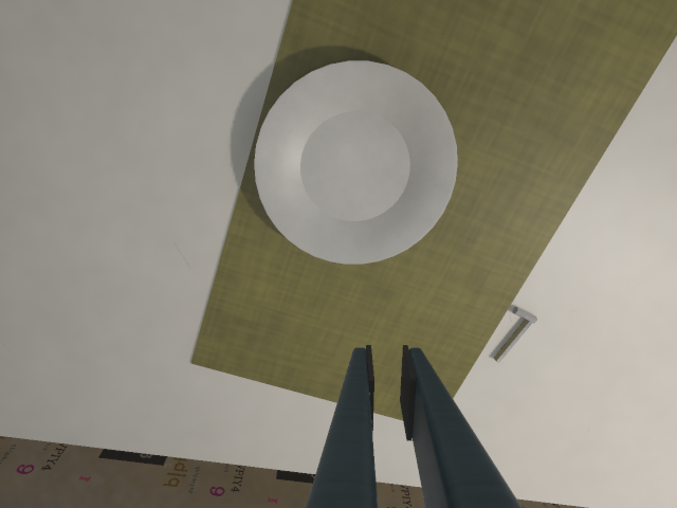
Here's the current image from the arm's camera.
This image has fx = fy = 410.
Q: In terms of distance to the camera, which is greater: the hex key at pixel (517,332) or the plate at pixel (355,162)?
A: The hex key
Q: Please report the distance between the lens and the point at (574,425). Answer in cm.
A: 45.4 cm
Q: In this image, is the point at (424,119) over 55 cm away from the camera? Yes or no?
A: No
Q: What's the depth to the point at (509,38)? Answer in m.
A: 0.297 m
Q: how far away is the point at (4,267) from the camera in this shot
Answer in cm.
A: 36.2 cm
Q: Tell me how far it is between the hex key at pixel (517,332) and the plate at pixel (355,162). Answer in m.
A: 0.229 m
